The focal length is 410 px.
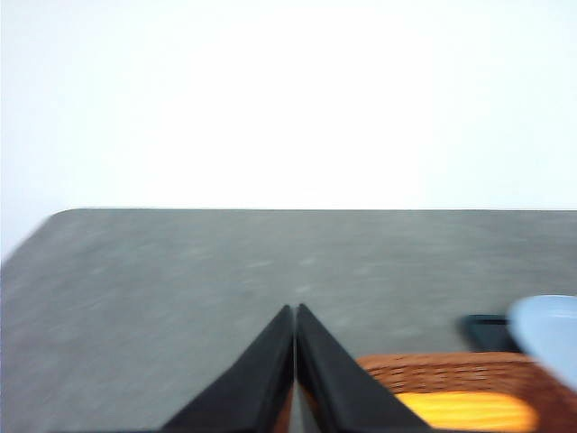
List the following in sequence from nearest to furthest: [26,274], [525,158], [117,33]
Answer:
[26,274], [117,33], [525,158]

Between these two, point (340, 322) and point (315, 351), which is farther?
point (340, 322)

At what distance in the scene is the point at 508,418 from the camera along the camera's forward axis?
35.8cm

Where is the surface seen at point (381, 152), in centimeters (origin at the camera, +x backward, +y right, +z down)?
(-81.1, 16.2, -12.5)

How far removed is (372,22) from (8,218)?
745mm

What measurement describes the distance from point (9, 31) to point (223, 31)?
33.1cm

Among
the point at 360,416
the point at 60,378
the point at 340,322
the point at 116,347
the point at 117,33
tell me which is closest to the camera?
the point at 360,416

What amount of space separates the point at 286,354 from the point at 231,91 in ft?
2.244

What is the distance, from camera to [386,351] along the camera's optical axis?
48.7 cm

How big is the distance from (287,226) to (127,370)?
394mm

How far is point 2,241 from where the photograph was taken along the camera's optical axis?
0.776 meters

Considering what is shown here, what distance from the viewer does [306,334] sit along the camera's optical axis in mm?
105

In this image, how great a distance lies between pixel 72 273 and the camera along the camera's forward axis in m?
0.591

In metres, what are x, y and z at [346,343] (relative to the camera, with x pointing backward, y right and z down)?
(-0.497, 0.056, 0.154)

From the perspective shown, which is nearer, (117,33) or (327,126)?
(117,33)

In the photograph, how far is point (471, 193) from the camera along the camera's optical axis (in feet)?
2.903

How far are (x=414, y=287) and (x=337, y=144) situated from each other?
1.042ft

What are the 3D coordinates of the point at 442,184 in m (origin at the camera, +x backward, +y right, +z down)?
(-0.865, 0.300, -0.067)

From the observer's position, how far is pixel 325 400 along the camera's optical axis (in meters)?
0.076

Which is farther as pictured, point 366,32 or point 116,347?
point 366,32

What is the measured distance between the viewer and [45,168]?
0.732 m

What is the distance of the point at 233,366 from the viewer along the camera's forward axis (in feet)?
0.291

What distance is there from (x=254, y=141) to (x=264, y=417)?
0.719 metres
